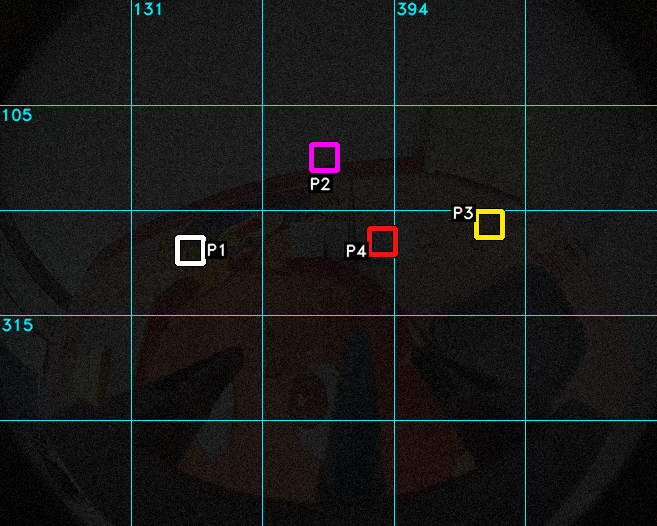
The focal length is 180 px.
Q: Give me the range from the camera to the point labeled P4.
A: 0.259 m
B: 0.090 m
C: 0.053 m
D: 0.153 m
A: D
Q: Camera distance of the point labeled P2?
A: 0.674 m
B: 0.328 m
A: B
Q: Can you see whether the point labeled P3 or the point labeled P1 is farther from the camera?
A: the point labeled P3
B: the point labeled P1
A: B
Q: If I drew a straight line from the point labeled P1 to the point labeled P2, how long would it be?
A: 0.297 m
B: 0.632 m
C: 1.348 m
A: A
